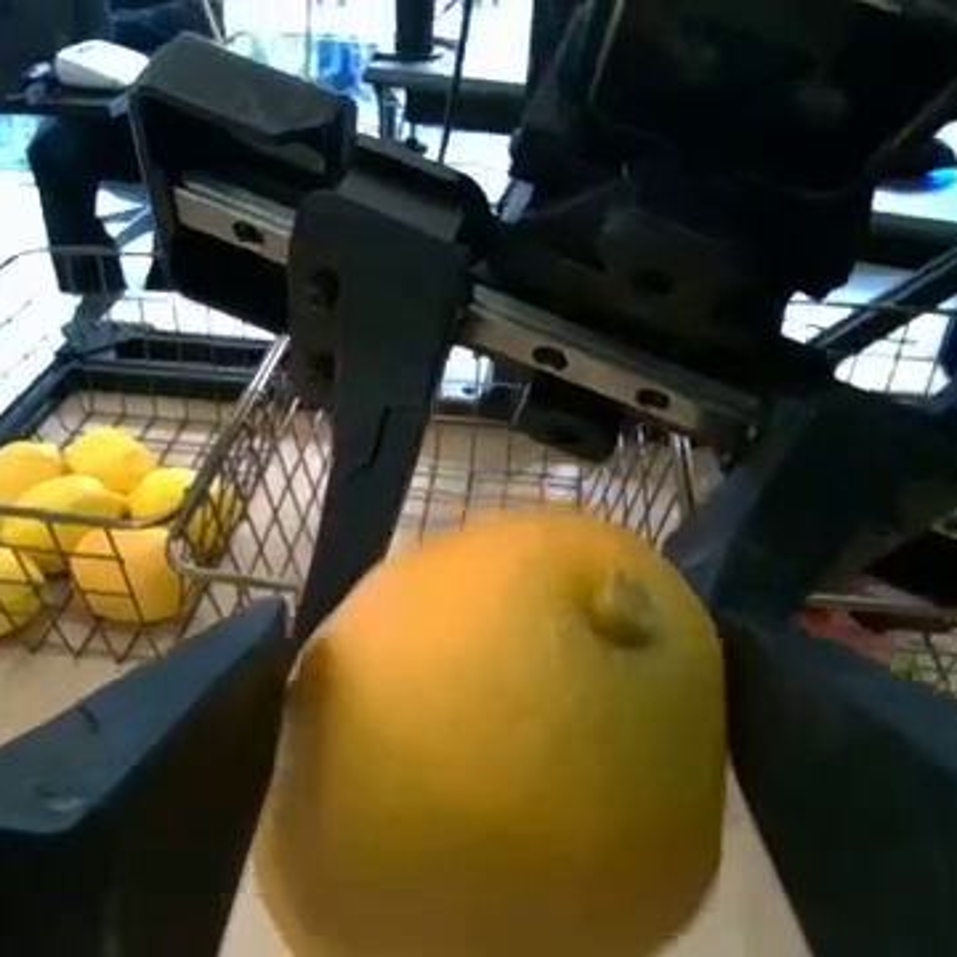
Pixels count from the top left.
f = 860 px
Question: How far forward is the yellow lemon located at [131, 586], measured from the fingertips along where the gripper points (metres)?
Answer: 0.310

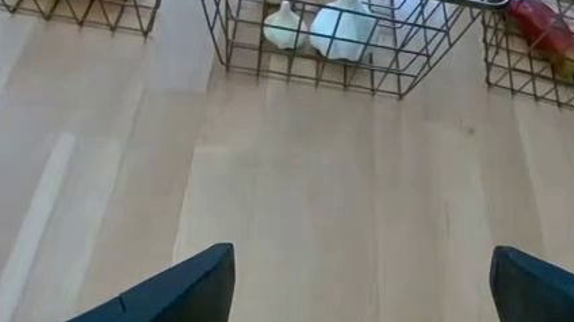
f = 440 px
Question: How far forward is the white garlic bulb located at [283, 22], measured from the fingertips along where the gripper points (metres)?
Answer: 0.297

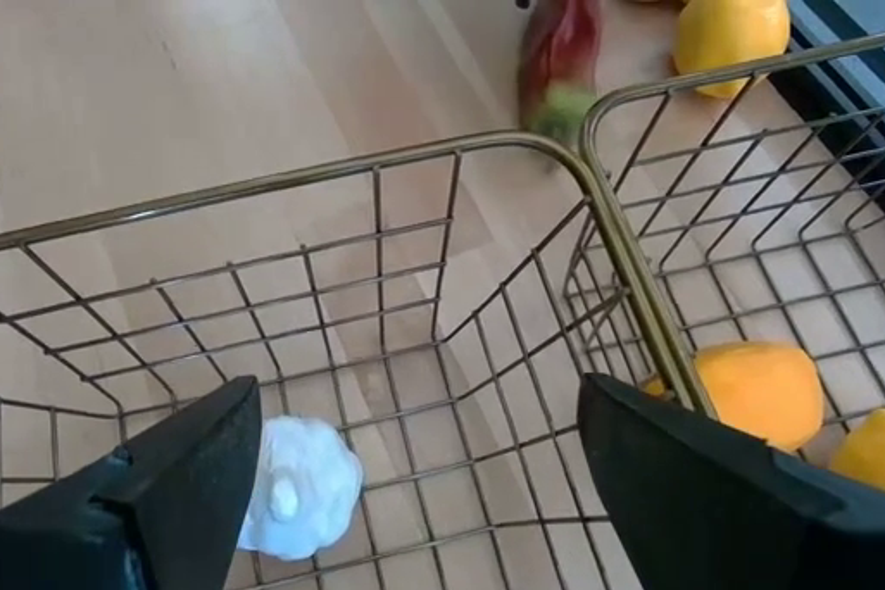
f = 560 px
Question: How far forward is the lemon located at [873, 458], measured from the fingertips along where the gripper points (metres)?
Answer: 0.093

